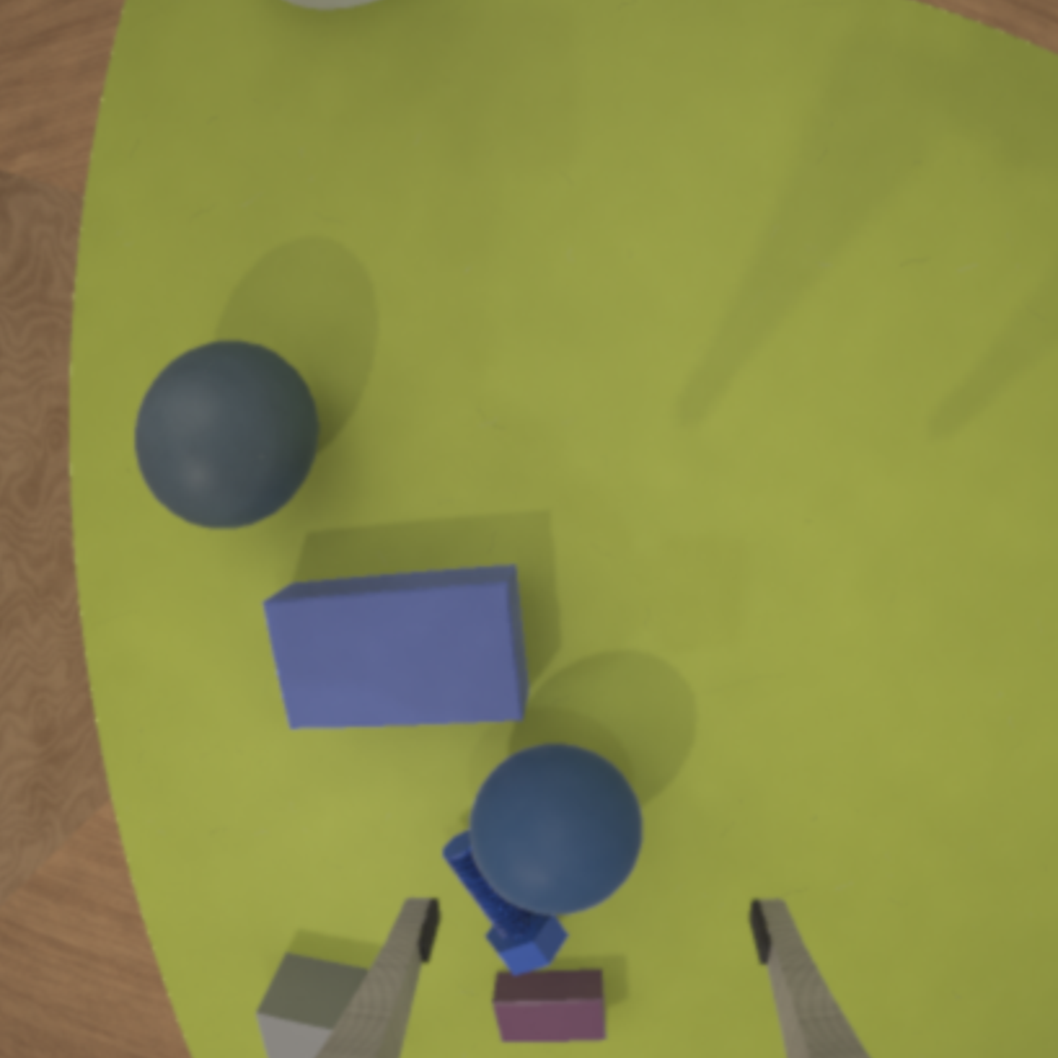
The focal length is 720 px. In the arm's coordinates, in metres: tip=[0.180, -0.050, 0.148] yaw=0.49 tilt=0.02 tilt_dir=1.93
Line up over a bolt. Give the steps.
Bolt: at (513, 927)
Where the gripper would land: (595, 687)
Gap right in the picture ≈ -0.036 m
Gap up in the picture ≈ -0.106 m
Picture right, in the arm's axes = (cos(yaw), sin(yaw)) = (cos(0.49), sin(0.49)) = (0.882, 0.471)
Picture up, in the arm's axes = (-sin(yaw), cos(yaw)) = (-0.471, 0.882)
Move = gap right · picture right + gap up · picture up = -0.036 · (0.882, 0.471) + (-0.106) · (-0.471, 0.882) = (0.018, -0.110) m
New position = tip + move = (0.180, -0.050) + (0.018, -0.110) = (0.198, -0.160) m
Distance to move = √(0.018² + (-0.110)²) = 0.111 m
Lined up before the move (within 0.02 m)? 0.111 ≥ 0.02, so no
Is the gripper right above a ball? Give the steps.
Ball: at (554, 829)
Where the gripper would land: (595, 687)
Gap right in the picture ≈ -0.014 m
Gap up in the picture ≈ -0.026 m
Picture right, in the arm's axes = (cos(yaw), sin(yaw)) = (cos(0.49), sin(0.49)) = (0.882, 0.471)
Picture up, in the arm's axes = (-sin(yaw), cos(yaw)) = (-0.471, 0.882)
Move = gap right · picture right + gap up · picture up = -0.014 · (0.882, 0.471) + (-0.026) · (-0.471, 0.882) = (0.000, -0.030) m
New position = tip + move = (0.180, -0.050) + (0.000, -0.030) = (0.180, -0.080) m
Distance to move = √(0.000² + (-0.030)²) = 0.030 m
Lined up (within 0.02 m)? 0.030 ≥ 0.02, so no
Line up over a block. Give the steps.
Block: at (402, 647)
Where the gripper would land: (595, 687)
Gap right in the picture ≈ -0.069 m
Gap up in the picture ≈ 0.026 m
Picture right, in the arm's axes = (cos(yaw), sin(yaw)) = (cos(0.49), sin(0.49)) = (0.882, 0.471)
Picture up, in the arm's axes = (-sin(yaw), cos(yaw)) = (-0.471, 0.882)
Move = gap right · picture right + gap up · picture up = -0.069 · (0.882, 0.471) + 0.026 · (-0.471, 0.882) = (-0.073, -0.010) m
New position = tip + move = (0.180, -0.050) + (-0.073, -0.010) = (0.107, -0.060) m
Distance to move = √((-0.073)² + (-0.010)²) = 0.074 m
Lined up before the move (within 0.02 m)? 0.074 ≥ 0.02, so no
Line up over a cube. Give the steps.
Cube: at (303, 1007)
Where the gripper would land: (595, 687)
Gap right in the picture ≈ -0.143 m
Gap up in the picture ≈ -0.160 m
Picture right, in the arm's axes = (cos(yaw), sin(yaw)) = (cos(0.49), sin(0.49)) = (0.882, 0.471)
Picture up, in the arm's axes = (-sin(yaw), cos(yaw)) = (-0.471, 0.882)
Move = gap right · picture right + gap up · picture up = -0.143 · (0.882, 0.471) + (-0.160) · (-0.471, 0.882) = (-0.051, -0.208) m
New position = tip + move = (0.180, -0.050) + (-0.051, -0.208) = (0.129, -0.258) m
Distance to move = √((-0.051)² + (-0.208)²) = 0.214 m
Lined up before the move (within 0.02 m)? 0.214 ≥ 0.02, so no
